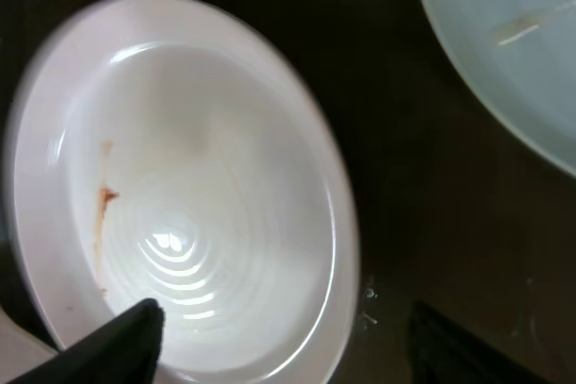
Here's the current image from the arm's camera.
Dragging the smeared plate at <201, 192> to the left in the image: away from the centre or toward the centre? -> away from the centre
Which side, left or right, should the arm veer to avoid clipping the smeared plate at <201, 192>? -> right
